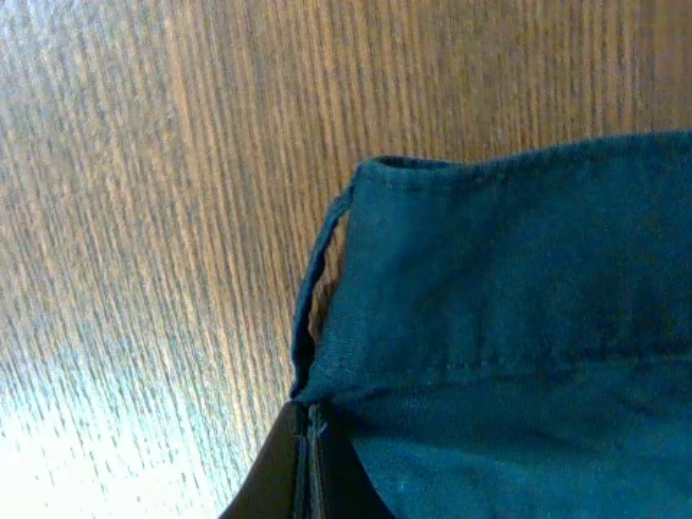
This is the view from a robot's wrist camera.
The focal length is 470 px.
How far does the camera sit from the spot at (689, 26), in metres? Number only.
0.107
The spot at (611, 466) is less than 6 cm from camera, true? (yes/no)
No
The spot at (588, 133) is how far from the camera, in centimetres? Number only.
10.8
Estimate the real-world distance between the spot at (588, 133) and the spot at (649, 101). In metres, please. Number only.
0.015
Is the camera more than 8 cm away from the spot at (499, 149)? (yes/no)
Yes
